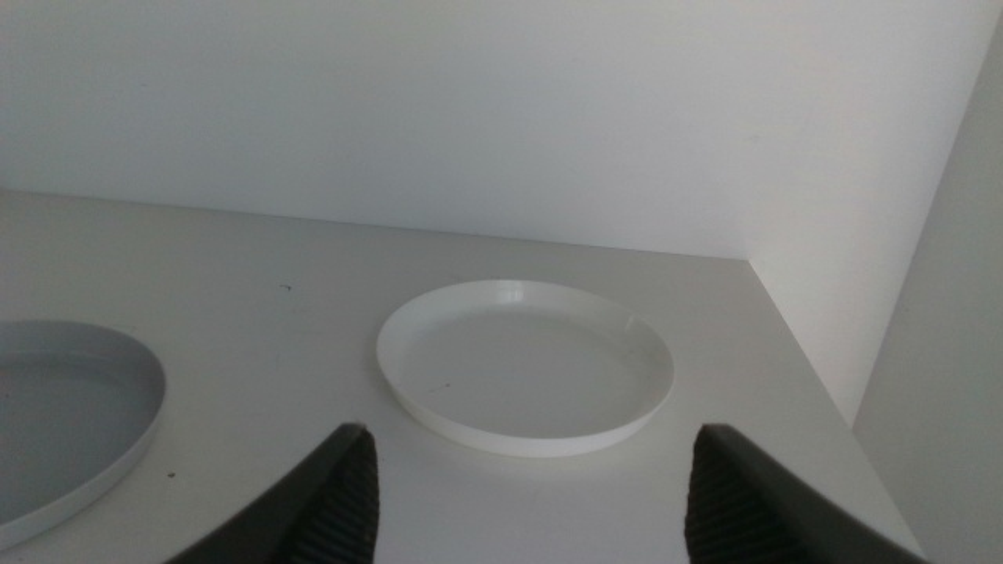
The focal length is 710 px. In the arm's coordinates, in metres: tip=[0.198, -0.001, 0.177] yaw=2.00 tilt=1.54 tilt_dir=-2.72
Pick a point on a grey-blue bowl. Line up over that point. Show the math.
Grey-blue bowl: pixel (55, 415)
Spot straight below the gripper: below the picture
Error right in the picture ≈ -0.236 m
Error up in the picture ≈ 0.221 m
Picture right, in the arm's axes = (cos(yaw), sin(yaw)) = (cos(2.00), sin(2.00)) = (-0.416, 0.909)
Picture up, in the arm's axes = (-sin(yaw), cos(yaw)) = (-0.909, -0.416)
Move = error right * picture right + error up * picture up = -0.236 * (-0.416, 0.909) + 0.221 * (-0.909, -0.416) = (-0.103, -0.306) m
Goal = tip + move = (0.198, -0.001) + (-0.103, -0.306) = (0.095, -0.307) m
Distance to move = sqrt((-0.103)^2 + (-0.306)^2) = 0.323 m
Lined up before moving (within 0.02 m)? 0.323 >= 0.02, so no
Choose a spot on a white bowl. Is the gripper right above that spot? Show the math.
White bowl: pixel (525, 365)
Spot straight below the gripper: below the picture
Error right in the picture ≈ 0.015 m
Error up in the picture ≈ 0.307 m
Picture right, in the arm's axes = (cos(yaw), sin(yaw)) = (cos(2.00), sin(2.00)) = (-0.416, 0.909)
Picture up, in the arm's axes = (-sin(yaw), cos(yaw)) = (-0.909, -0.416)
Move = error right * picture right + error up * picture up = 0.015 * (-0.416, 0.909) + 0.307 * (-0.909, -0.416) = (-0.285, -0.114) m
Goal = tip + move = (0.198, -0.001) + (-0.285, -0.114) = (-0.087, -0.115) m
Distance to move = sqrt((-0.285)^2 + (-0.114)^2) = 0.307 m
Lined up (within 0.02 m)? 0.307 >= 0.02, so no
